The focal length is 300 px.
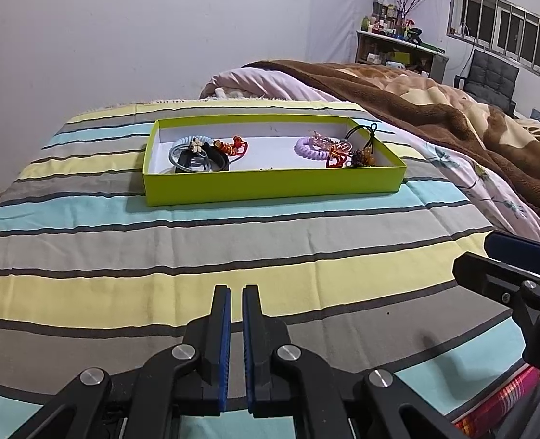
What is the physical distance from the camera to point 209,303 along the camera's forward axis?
0.19m

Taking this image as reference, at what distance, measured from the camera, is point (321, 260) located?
0.23 metres

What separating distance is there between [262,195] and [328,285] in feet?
0.37

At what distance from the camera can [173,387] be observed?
0.199 ft

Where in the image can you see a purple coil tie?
(308,147)

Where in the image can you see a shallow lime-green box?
(271, 188)

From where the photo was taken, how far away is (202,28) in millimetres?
1253

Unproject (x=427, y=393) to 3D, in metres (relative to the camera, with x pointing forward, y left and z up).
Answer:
(0.143, -0.102, -0.109)

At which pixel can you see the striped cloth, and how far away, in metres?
(194, 245), 0.230 metres

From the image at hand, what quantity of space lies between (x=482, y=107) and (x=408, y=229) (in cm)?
85.4

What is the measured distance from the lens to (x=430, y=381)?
5.93 inches

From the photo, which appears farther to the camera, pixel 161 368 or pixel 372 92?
pixel 372 92

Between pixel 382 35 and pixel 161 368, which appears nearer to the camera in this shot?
pixel 161 368

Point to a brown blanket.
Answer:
(507, 150)

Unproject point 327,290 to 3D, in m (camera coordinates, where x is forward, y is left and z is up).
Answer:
(0.208, -0.043, -0.051)

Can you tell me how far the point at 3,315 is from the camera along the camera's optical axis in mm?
142

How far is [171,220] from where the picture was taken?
0.25 meters

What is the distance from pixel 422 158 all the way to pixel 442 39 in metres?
2.54

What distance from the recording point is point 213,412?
6.3 centimetres

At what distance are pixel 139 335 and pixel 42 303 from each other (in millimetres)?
84

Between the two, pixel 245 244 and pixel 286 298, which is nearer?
pixel 286 298
